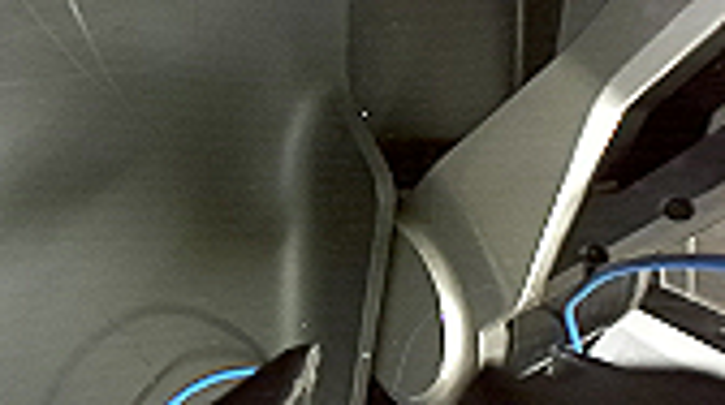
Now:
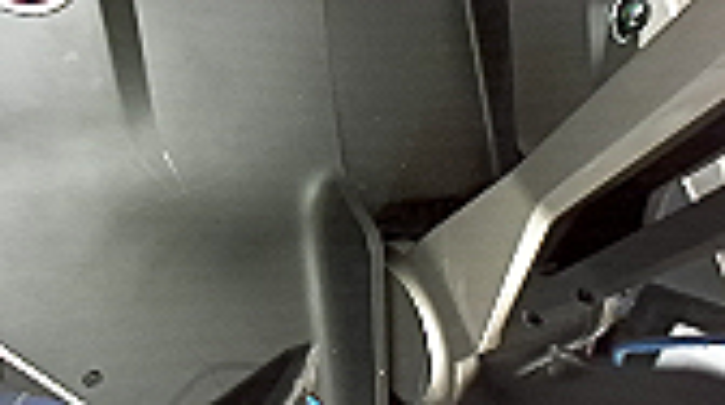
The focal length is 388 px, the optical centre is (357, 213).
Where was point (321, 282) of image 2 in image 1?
[301, 233]
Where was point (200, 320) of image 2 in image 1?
[122, 272]
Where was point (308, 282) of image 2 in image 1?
[283, 231]
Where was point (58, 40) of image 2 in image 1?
out of view
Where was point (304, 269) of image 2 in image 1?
[279, 213]
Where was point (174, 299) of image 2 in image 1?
[81, 238]
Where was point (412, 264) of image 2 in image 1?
[430, 224]
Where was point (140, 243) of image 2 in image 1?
[22, 144]
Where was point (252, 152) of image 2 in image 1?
[220, 30]
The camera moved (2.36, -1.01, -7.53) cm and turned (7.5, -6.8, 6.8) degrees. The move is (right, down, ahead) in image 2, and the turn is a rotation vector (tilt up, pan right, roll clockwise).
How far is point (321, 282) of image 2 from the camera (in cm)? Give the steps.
In image 1: (301, 233)
Lens distortion: small
With the camera's turn undone = (301, 233) rotated by (-7.5, 6.8, -6.8) degrees = (353, 288)
Shift in x = 353 − 321 = 32 px
Pixels from centre = 353 − 357 = -4 px
Depth = (focal length × move right − pixels from centre × move ahead) ÷ shift = (388 × 2.36 − (-4) × (-7.53)) ÷ 32 = (915.68 − 30.12) ÷ 32 = 885.56 ÷ 32 = 27.7 cm
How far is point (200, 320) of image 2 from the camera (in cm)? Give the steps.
In image 1: (122, 272)
Lens distortion: small
With the camera's turn undone = (122, 272) rotated by (-7.5, 6.8, -6.8) degrees = (186, 344)
Shift in y = 344 − 320 = 24 px
Pixels from centre = 344 − 213 = 131 px
Depth = (focal length × move down − pixels from centre × move ahead) ÷ shift = (388 × (-1.01) − 131 × (-7.53)) ÷ 24 = (-391.88 − (-986.43)) ÷ 24 = 594.55 ÷ 24 = 24.8 cm
